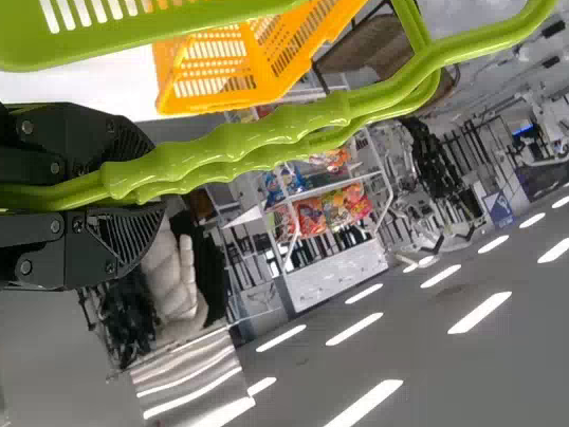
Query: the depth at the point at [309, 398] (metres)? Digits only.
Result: 4.876
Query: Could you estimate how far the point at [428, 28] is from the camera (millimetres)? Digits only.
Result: 2934
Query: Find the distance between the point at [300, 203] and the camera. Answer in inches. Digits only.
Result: 87.6
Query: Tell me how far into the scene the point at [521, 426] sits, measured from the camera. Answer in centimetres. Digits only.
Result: 273.2
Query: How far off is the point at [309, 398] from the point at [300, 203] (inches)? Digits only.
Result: 135.9
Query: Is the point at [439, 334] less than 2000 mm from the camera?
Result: no
